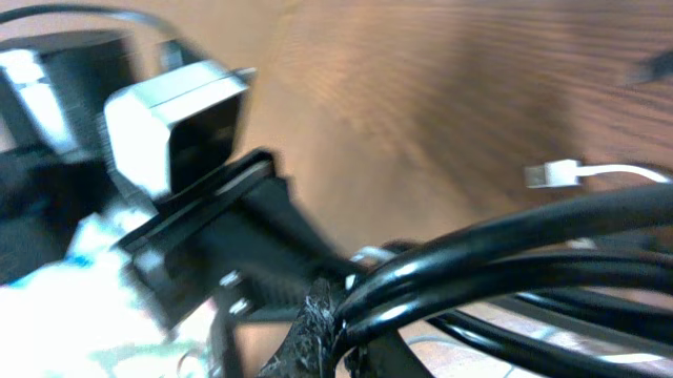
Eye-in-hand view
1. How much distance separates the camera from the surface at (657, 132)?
It's 6.2 in away.
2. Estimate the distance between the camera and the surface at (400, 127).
That's 12.7 in.
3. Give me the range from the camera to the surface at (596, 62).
The surface at (596, 62) sits about 7.4 in away.
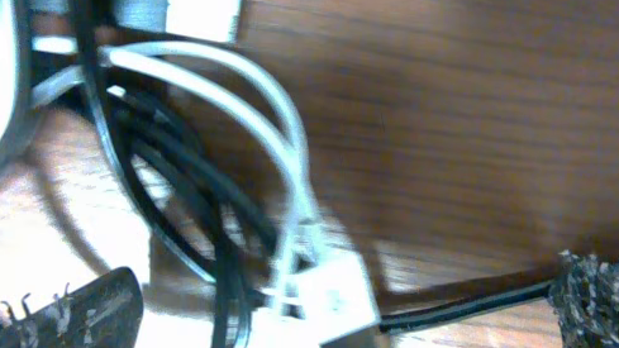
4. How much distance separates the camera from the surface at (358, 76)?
It's 3.5 in away.
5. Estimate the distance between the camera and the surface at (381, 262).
That's 3.9 in.
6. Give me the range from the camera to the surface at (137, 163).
The surface at (137, 163) sits about 3.9 in away.
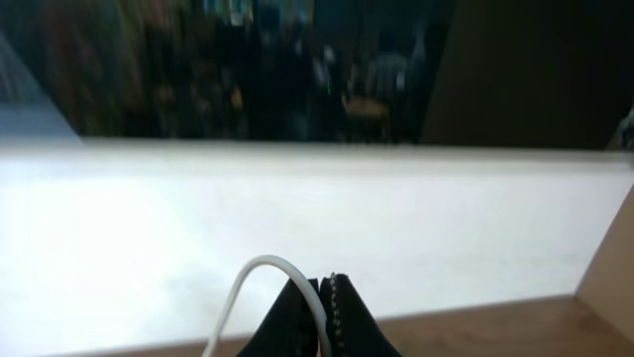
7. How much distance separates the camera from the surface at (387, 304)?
It's 26.7 in away.
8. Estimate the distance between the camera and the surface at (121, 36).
That's 25.9 in.
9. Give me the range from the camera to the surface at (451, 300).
The surface at (451, 300) sits about 28.5 in away.
